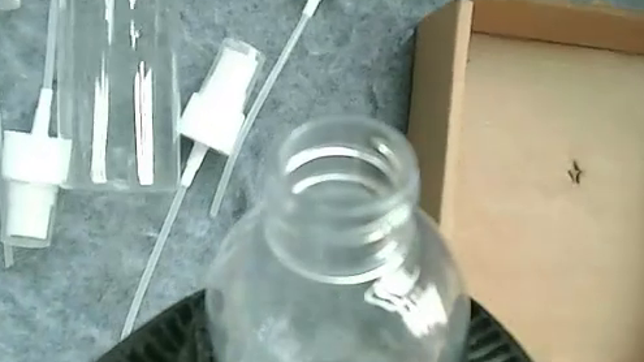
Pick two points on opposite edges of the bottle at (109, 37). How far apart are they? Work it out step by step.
Physical span ≈ 4.4 cm
Opposite edges: (57, 37), (174, 37)
Span in pixels = 174 − 57 = 117 px
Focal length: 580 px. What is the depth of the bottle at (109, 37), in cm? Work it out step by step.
Depth = focal length × physical span ÷ span in pixels = 580 × 4.4 ÷ 117 = 21.8 cm
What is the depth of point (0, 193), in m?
0.218
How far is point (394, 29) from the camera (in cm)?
25.3
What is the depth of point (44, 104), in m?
0.222
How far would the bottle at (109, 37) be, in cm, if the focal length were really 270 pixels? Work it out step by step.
Depth = focal length × physical span ÷ span in pixels = 270 × 4.4 ÷ 117 = 10.2 cm
